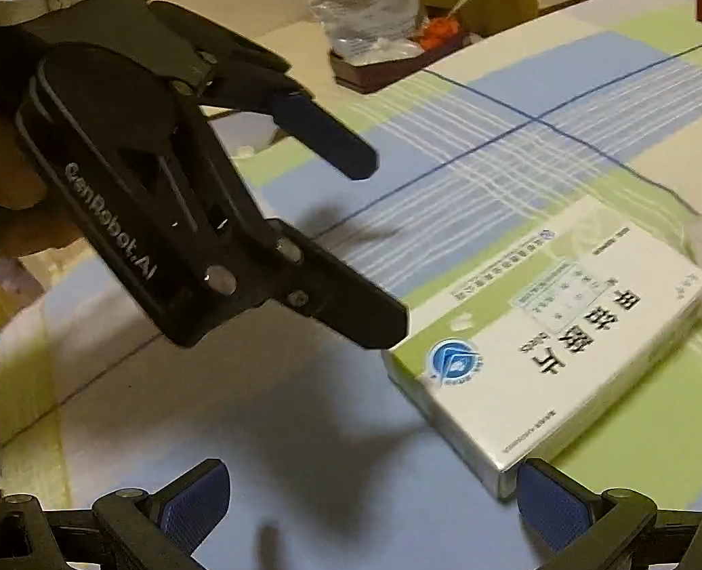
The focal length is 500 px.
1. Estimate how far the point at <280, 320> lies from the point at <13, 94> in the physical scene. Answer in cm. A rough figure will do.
Around 16 centimeters, point to point.
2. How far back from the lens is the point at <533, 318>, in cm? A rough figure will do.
17 centimeters, roughly.
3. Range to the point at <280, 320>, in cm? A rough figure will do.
The point at <280, 320> sits about 24 centimeters away.
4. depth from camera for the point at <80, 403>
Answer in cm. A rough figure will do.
I'd say 24 centimeters.
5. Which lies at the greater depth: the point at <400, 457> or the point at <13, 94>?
Farther: the point at <400, 457>
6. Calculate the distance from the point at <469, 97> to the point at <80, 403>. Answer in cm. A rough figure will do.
It's about 32 centimeters.
